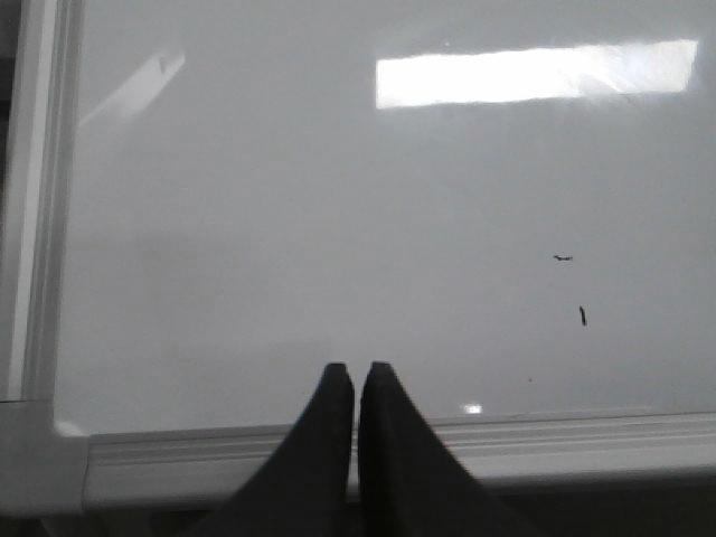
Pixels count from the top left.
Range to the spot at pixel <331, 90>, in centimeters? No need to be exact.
24 cm.
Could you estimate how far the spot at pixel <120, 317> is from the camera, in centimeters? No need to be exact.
21 cm.
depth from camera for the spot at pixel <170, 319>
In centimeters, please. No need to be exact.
21 cm.
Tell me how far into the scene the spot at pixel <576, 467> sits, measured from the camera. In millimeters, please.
180 mm.
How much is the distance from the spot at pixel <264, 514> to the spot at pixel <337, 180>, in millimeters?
172 mm.
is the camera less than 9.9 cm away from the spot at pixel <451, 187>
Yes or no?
No.
